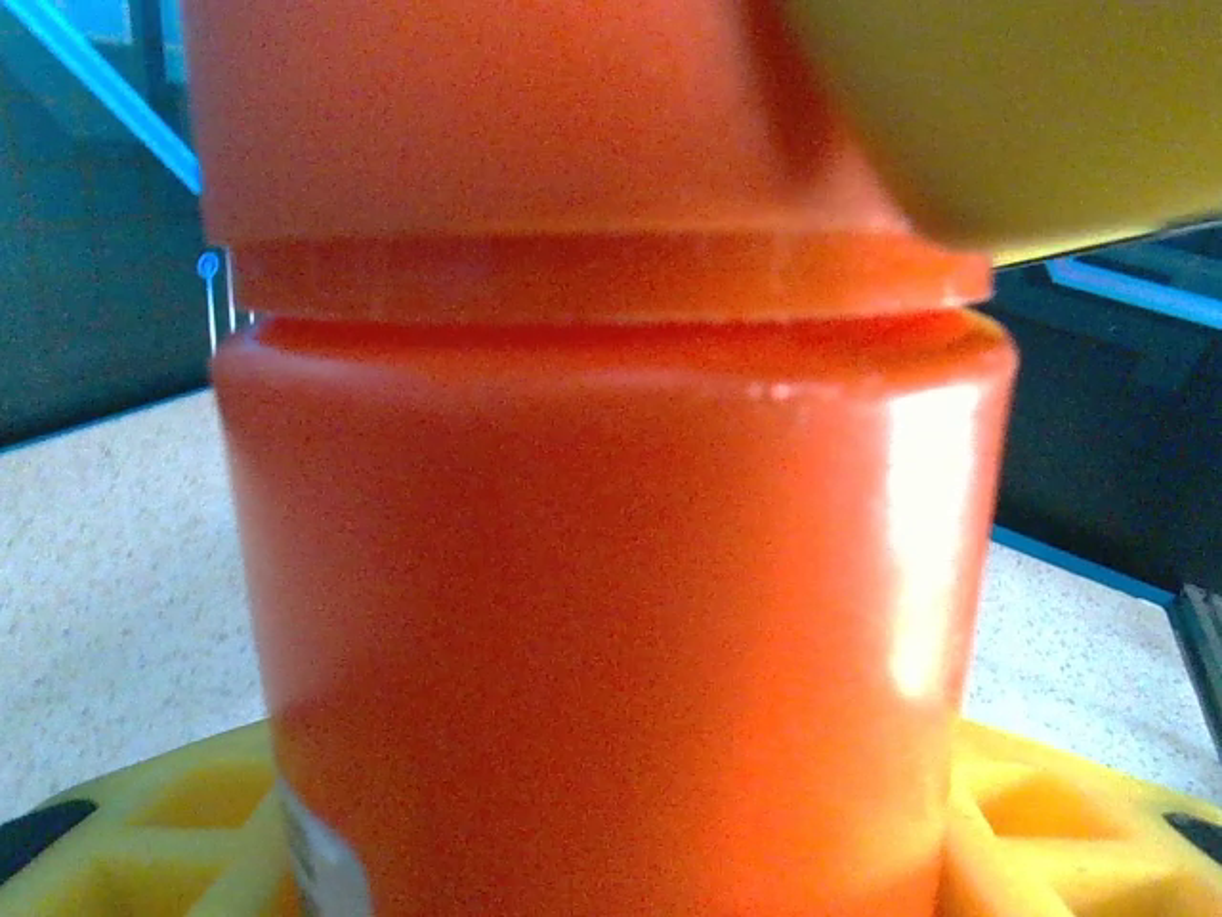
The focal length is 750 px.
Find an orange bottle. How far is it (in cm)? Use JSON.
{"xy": [613, 434], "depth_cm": 4.0}
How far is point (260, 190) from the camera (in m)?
0.046
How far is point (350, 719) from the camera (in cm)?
4.9
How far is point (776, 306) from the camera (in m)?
0.044
